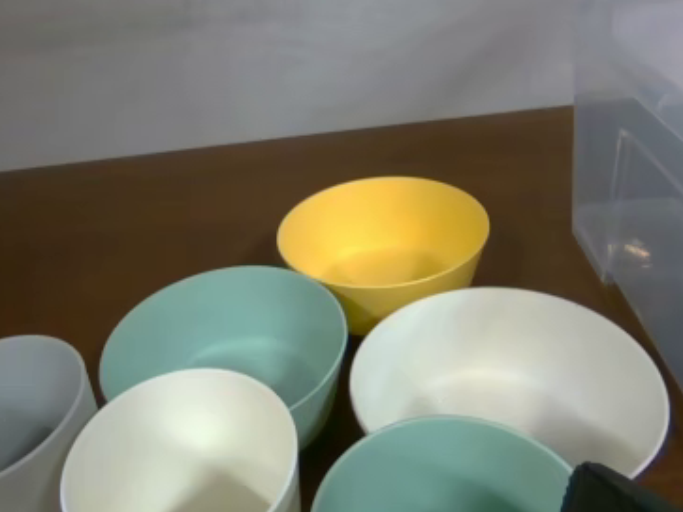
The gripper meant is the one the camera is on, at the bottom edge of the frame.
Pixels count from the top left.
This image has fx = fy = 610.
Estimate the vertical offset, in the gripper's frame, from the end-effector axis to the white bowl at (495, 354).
down: 3.5 in
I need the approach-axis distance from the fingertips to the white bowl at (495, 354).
7.1 in
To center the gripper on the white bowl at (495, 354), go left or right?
right
